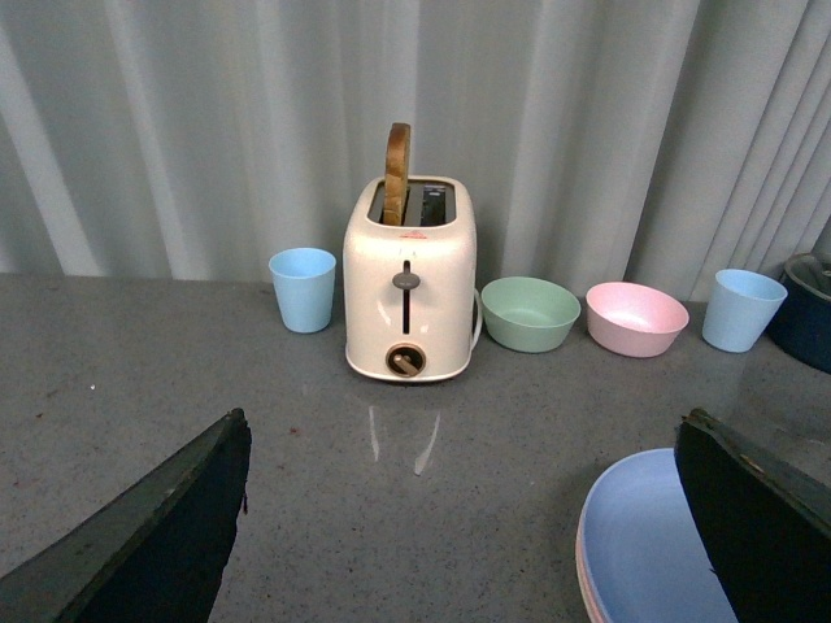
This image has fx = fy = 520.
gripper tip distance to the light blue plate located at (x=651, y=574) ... 35.0 centimeters
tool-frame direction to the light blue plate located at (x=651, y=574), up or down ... down
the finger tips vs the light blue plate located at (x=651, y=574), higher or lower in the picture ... higher
